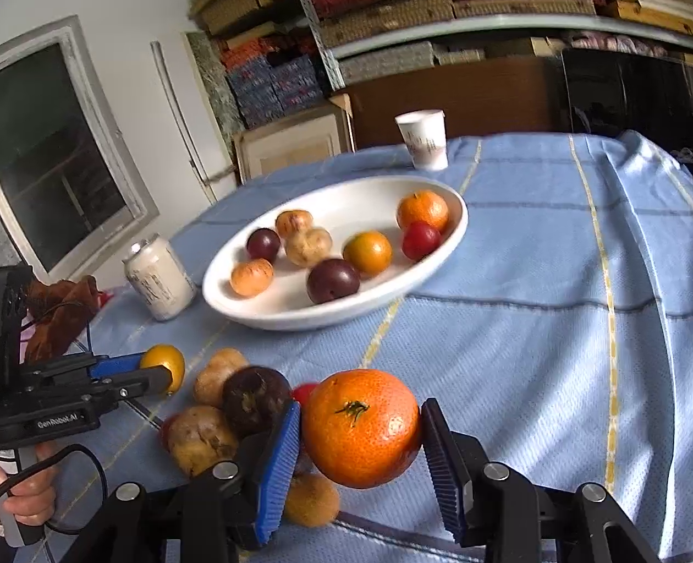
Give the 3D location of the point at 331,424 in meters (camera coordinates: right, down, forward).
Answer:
(-0.005, 0.046, 0.104)

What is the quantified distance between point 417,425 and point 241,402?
102 mm

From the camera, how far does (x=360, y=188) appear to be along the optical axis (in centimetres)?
41.0

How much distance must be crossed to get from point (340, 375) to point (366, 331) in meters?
0.120

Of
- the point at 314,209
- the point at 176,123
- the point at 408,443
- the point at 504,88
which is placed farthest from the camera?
the point at 176,123

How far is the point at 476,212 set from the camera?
338 mm

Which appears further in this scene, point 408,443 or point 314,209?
point 314,209

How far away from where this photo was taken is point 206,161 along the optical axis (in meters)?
1.537

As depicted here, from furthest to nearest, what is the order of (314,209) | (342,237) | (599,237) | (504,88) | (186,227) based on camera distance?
(504,88)
(186,227)
(314,209)
(342,237)
(599,237)

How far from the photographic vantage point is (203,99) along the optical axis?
4.736 ft

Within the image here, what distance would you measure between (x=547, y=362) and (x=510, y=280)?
0.275 feet

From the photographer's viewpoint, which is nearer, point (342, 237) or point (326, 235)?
point (326, 235)

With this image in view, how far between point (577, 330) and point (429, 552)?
0.156 meters

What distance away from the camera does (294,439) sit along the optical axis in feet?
0.338

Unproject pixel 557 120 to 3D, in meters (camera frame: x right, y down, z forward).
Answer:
(0.734, -0.603, 0.943)

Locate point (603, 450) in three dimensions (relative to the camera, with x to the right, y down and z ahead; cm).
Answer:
(12.5, 7.8, 11.4)

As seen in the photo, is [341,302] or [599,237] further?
[599,237]

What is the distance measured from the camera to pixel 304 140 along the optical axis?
1.415 metres

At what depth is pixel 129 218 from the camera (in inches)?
51.72

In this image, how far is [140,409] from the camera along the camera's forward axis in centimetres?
24.8

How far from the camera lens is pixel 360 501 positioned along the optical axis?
14.0 cm

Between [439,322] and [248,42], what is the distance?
1.803 m

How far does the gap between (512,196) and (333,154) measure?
1.158m
